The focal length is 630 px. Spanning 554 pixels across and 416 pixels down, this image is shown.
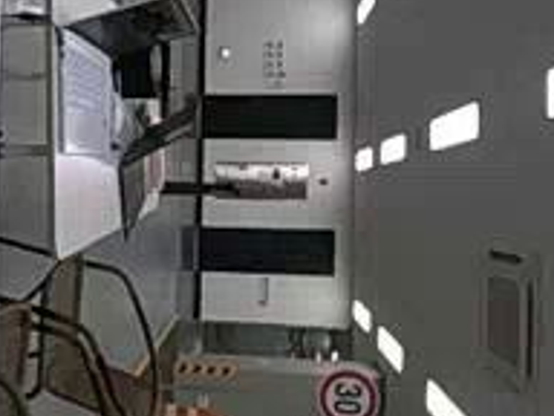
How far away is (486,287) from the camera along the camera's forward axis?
4440 millimetres

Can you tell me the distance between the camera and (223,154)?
25.667ft

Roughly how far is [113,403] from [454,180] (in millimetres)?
3806

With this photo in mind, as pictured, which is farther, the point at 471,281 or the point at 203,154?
the point at 203,154

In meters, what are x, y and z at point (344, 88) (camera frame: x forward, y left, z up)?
(7.930, -0.794, 1.484)

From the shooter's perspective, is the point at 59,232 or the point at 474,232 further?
the point at 474,232

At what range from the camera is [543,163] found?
3729 mm

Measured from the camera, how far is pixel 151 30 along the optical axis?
4.358ft

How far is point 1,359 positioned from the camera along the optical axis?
1563 mm

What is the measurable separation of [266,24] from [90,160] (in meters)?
6.770

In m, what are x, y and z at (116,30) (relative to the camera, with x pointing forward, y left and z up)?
(1.249, 0.332, 0.368)

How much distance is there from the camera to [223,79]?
7.742 m

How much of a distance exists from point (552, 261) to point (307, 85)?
4747 mm

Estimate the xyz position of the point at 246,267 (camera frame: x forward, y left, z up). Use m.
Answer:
(7.987, 0.416, -0.741)

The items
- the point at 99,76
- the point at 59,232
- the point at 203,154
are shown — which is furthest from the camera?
the point at 203,154

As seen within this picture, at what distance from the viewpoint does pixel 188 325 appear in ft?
25.984

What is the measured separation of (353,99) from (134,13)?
695.7 centimetres

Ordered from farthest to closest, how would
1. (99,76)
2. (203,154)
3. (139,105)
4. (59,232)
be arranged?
(203,154) → (139,105) → (99,76) → (59,232)

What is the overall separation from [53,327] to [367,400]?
3.506 meters

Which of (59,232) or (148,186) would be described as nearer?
(59,232)

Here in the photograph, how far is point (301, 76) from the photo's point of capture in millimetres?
7849

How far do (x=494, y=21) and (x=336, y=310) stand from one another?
456.8cm

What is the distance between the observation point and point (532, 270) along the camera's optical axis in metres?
3.820
